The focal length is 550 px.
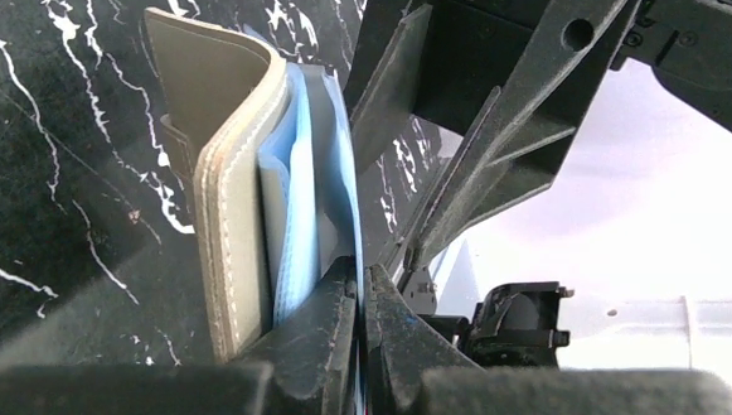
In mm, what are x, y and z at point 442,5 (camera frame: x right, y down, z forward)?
(27, -71, 193)

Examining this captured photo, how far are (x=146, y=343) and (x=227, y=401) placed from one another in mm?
234

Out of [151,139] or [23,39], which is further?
[151,139]

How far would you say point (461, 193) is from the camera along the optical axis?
15.9 centimetres

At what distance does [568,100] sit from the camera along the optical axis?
18.7 cm

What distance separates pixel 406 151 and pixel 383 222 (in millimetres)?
91

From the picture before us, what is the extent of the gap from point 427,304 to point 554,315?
0.562 ft

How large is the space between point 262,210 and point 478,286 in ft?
2.190

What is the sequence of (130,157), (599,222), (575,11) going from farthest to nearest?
(599,222), (130,157), (575,11)

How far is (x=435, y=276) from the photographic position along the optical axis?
586mm

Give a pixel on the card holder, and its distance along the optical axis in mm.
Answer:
(227, 177), 81 mm

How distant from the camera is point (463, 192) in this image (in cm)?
16.0

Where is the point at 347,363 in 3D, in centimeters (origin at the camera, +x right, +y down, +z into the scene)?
(-0.3, 2.5, 8.8)

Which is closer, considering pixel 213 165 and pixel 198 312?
pixel 213 165

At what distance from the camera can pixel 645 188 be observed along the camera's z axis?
2.010ft

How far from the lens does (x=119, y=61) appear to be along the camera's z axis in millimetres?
238

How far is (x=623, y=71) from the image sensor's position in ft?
1.824

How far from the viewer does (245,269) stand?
89 mm
